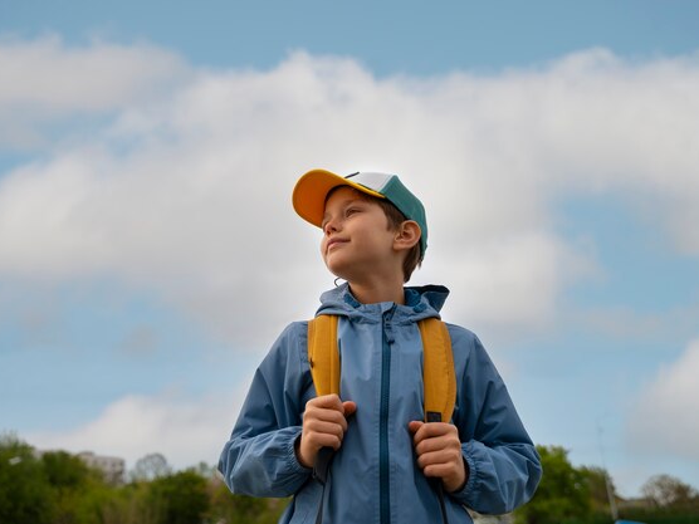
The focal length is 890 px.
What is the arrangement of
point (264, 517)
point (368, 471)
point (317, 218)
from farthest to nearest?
1. point (264, 517)
2. point (317, 218)
3. point (368, 471)

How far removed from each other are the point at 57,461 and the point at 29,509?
23.1m

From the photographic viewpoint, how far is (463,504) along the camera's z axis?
360 centimetres

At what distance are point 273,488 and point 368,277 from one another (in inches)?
40.0

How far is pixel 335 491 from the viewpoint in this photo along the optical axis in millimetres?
3402

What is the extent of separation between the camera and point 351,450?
3.42m

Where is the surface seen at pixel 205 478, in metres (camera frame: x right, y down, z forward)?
(-12.35, 18.57, 76.41)

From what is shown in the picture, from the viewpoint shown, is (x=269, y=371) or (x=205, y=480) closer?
(x=269, y=371)

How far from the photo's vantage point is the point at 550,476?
6239 centimetres

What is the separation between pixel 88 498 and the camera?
64.8m

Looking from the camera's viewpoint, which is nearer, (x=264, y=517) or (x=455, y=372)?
(x=455, y=372)

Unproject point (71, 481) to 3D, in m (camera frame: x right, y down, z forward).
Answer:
(-23.59, 18.64, 75.60)

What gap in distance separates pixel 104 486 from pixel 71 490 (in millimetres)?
4682

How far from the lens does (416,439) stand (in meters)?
3.39

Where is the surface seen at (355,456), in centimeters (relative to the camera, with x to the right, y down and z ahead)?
(2, 75, 340)

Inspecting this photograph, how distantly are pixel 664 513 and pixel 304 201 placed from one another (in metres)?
10.1

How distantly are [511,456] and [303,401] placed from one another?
2.99 feet

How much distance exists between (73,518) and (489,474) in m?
63.9

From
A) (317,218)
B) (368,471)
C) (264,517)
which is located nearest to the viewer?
(368,471)

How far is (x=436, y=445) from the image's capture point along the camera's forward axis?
338 cm

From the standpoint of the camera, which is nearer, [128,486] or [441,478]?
[441,478]

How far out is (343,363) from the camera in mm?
3595

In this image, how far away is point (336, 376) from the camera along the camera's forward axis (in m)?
3.58
